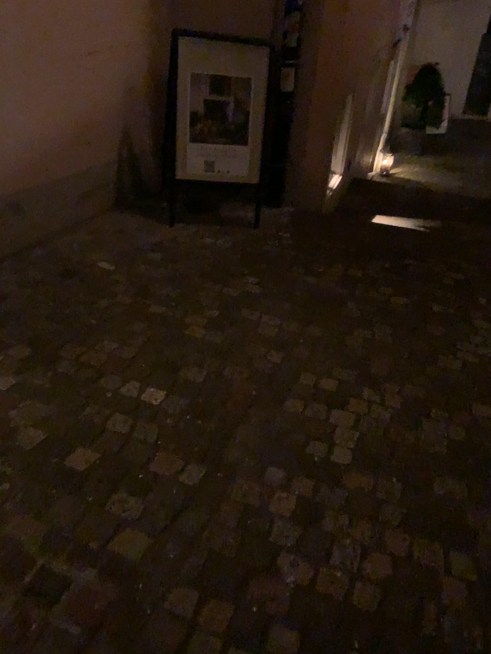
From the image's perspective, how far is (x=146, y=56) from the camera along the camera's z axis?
3.61m

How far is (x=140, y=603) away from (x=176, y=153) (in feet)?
9.06

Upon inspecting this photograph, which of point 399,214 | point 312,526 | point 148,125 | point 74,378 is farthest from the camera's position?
point 399,214

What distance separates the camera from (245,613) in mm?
1320

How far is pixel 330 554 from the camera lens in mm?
1484

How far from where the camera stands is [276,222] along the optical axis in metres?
3.93

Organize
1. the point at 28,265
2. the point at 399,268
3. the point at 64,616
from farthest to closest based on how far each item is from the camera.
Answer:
1. the point at 399,268
2. the point at 28,265
3. the point at 64,616

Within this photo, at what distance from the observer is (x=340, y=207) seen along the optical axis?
14.6 feet

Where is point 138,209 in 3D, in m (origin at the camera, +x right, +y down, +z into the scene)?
(-0.74, -0.77, 3.78)

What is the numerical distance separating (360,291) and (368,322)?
373 millimetres

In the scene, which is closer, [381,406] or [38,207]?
[381,406]

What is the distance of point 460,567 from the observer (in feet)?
4.84

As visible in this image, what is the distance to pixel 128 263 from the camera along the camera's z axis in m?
2.99

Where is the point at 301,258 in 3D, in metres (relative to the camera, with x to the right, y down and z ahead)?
(0.36, -0.39, 3.40)

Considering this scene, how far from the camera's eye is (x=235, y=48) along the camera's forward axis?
132 inches

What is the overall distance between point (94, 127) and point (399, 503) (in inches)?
106

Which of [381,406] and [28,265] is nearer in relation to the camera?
[381,406]

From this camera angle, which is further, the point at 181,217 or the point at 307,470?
the point at 181,217

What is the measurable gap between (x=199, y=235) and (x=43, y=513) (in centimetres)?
229

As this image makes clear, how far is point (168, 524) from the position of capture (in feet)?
5.04

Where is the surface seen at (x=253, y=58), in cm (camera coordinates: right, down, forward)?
(5, -162, 338)

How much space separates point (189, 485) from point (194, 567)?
11.3 inches

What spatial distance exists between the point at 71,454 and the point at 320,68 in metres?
3.20
